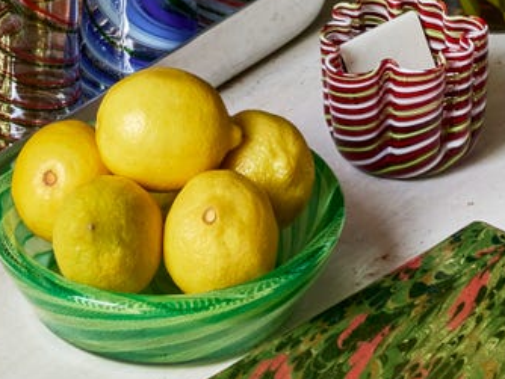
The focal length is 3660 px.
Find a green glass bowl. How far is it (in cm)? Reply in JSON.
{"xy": [168, 305], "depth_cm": 158.9}
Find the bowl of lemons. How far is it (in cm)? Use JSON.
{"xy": [165, 222], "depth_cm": 162.7}
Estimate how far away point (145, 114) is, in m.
1.636
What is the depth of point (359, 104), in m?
1.736
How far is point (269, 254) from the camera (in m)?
1.614
